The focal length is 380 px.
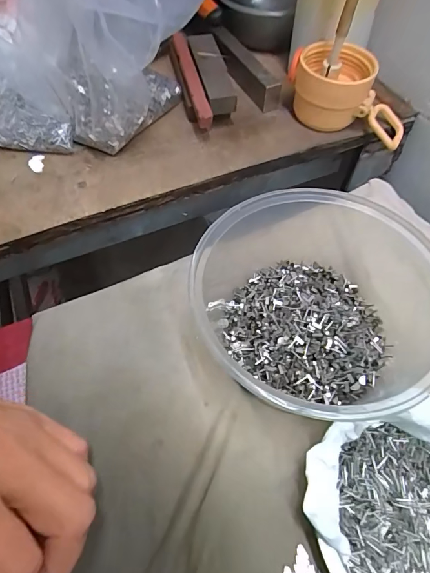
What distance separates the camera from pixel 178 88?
350 mm

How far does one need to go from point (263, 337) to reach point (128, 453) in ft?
0.351

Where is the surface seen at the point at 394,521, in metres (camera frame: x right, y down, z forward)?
(0.094, 0.123, 0.198)

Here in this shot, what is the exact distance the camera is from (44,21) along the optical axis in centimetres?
29.0

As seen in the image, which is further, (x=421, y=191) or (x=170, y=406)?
(x=421, y=191)

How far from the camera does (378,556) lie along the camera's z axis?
0.622 ft

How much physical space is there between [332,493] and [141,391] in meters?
0.123

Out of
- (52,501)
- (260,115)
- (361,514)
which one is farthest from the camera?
(260,115)

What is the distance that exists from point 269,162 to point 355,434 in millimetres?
221

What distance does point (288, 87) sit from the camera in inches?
13.18

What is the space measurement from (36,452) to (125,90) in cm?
26.5

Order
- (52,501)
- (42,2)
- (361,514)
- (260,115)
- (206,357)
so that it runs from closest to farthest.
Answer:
(52,501)
(361,514)
(206,357)
(42,2)
(260,115)

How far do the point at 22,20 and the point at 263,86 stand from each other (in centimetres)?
21.0

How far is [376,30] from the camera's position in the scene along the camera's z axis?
32.0 centimetres

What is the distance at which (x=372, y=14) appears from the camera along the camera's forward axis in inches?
12.67

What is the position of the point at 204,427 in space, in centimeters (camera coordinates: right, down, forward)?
(-0.6, 8.5, 22.5)

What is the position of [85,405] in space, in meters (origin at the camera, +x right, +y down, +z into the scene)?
(-0.080, 0.073, 0.231)

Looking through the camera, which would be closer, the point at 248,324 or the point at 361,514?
the point at 361,514

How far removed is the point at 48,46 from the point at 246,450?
33.2 centimetres

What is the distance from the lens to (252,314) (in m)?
0.251

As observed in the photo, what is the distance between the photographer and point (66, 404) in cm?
22.9

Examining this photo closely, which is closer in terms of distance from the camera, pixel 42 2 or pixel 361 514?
pixel 361 514

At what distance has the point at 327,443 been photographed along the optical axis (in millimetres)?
201
